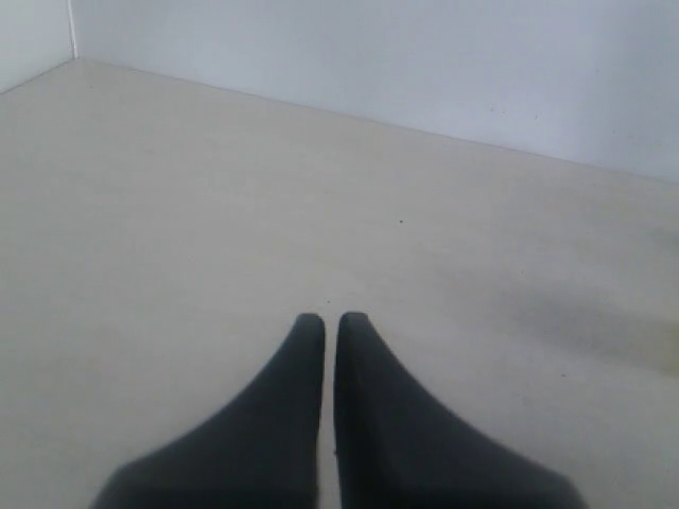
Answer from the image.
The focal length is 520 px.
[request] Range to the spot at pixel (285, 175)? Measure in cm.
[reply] Around 52.3cm.
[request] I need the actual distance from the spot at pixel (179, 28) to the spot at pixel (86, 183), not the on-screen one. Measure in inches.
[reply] I'd say 10.5in.
